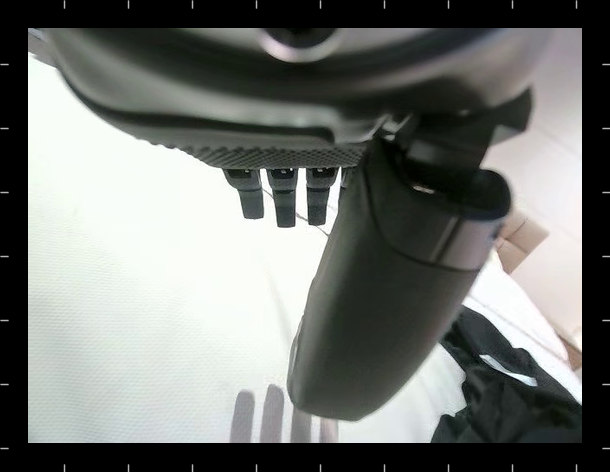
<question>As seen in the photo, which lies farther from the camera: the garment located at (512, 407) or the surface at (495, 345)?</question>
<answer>surface at (495, 345)</answer>
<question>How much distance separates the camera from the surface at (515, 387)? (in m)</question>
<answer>0.361</answer>
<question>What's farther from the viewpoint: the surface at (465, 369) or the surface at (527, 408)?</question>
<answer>surface at (465, 369)</answer>
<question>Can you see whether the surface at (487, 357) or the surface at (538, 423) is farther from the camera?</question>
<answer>surface at (487, 357)</answer>
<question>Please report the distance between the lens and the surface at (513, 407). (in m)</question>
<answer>0.340</answer>
